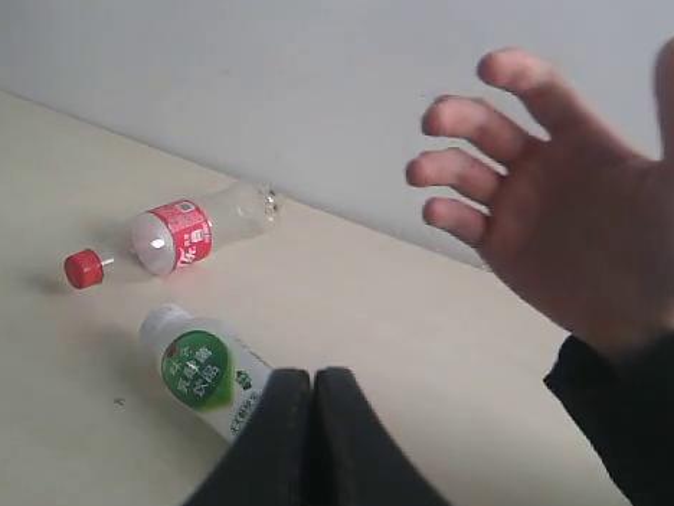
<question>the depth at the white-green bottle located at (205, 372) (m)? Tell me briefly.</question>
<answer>About 0.482m from the camera.</answer>
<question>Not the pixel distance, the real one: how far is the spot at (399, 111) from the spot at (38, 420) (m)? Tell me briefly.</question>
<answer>About 0.446m.</answer>
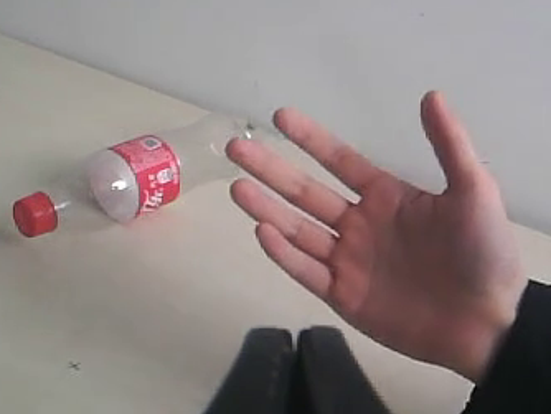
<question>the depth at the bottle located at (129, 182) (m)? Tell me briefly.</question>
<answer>About 0.629m from the camera.</answer>
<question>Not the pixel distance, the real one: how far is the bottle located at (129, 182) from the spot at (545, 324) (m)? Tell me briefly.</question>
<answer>About 0.358m.</answer>
